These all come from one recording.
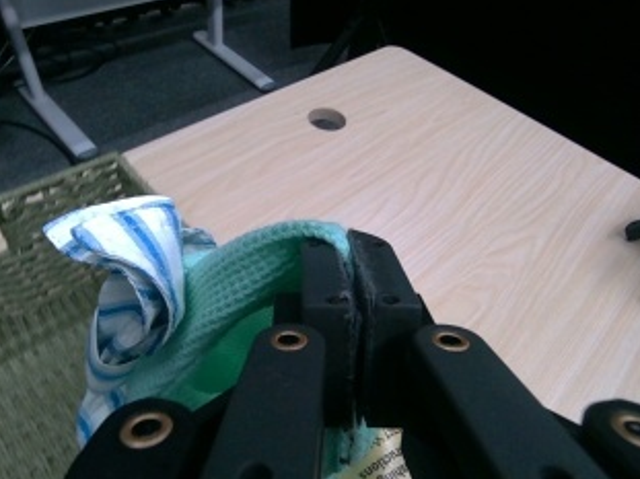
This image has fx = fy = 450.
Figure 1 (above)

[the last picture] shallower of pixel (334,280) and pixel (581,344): Pixel (334,280).
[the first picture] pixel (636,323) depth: 17.0 inches.
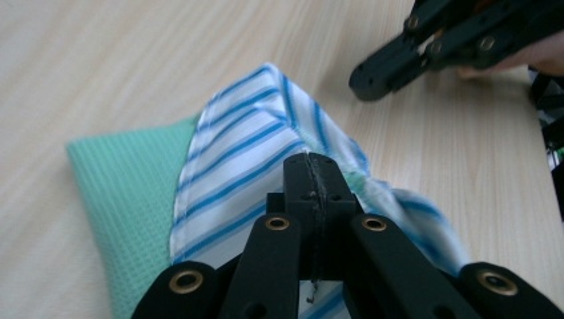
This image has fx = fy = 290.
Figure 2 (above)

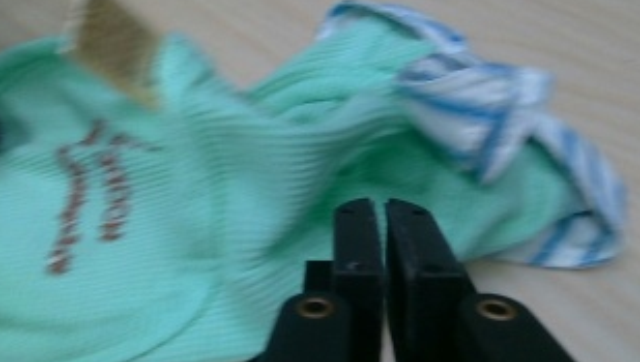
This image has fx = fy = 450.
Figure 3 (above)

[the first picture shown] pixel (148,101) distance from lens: 63.6 inches.
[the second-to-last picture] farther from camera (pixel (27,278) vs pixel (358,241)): Pixel (27,278).
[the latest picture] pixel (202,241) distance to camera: 5.9 inches.
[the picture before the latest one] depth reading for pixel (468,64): 6.1 inches.
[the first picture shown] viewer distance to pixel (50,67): 64.5 inches.
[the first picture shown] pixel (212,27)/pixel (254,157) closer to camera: Pixel (254,157).
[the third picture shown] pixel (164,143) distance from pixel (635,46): 8.4 inches.
